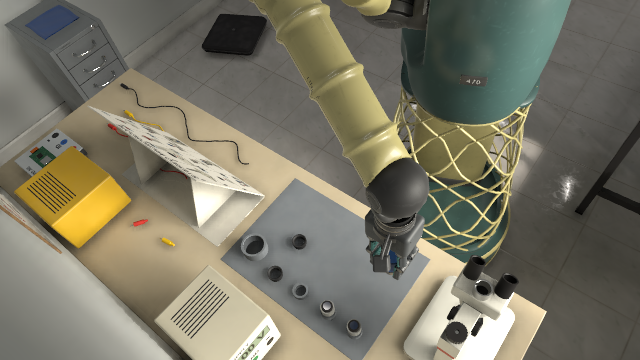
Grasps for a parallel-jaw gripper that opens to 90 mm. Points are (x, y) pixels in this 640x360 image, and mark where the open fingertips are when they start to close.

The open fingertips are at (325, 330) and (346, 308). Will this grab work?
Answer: No

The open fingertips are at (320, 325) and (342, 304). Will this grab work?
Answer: Yes

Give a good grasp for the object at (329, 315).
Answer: [[317, 315], [339, 308]]

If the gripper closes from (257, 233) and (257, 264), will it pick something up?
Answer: Yes

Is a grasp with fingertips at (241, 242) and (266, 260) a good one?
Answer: Yes

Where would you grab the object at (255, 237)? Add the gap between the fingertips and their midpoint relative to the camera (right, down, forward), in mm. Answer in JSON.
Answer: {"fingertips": [[240, 257], [269, 241]], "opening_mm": 84, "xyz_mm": [-168, 181, 1177]}

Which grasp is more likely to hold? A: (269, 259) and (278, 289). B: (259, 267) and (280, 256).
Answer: A

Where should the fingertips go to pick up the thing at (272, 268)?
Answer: [[264, 280], [287, 269]]

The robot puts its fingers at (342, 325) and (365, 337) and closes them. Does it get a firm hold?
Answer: Yes

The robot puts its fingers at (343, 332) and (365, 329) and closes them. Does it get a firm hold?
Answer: Yes

